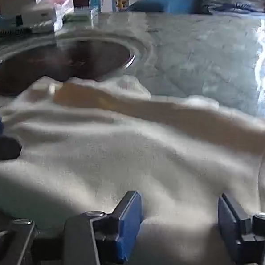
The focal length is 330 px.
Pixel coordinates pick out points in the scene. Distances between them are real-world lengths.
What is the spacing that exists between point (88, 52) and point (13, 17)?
1.053 ft

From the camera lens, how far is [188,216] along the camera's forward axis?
0.542 feet

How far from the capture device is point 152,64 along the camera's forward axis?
1.391 ft

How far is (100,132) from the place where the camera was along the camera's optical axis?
0.778 ft

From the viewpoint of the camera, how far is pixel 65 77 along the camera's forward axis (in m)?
0.423

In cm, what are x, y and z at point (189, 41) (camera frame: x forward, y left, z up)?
(49.8, -8.7, 14.2)

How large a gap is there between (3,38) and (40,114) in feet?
1.503

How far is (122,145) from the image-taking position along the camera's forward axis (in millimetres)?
222

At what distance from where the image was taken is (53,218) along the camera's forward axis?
177mm

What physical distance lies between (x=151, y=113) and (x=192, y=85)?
0.115 meters

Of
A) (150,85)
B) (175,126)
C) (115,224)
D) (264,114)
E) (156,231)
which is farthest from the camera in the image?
(150,85)

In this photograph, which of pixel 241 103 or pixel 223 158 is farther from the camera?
pixel 241 103

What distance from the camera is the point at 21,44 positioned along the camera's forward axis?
58.8 centimetres

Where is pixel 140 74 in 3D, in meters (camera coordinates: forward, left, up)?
(0.394, -0.008, 0.069)

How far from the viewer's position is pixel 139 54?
0.463 m

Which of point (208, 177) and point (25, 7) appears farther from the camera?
point (25, 7)

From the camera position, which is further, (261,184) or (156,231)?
(261,184)

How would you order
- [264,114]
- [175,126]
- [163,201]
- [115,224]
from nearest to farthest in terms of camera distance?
[115,224] < [163,201] < [175,126] < [264,114]

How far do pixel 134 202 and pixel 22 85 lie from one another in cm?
33.2

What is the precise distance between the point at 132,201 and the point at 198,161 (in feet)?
0.264

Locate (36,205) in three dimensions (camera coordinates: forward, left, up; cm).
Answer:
(18.6, 5.7, -4.3)

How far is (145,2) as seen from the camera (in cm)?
153.7
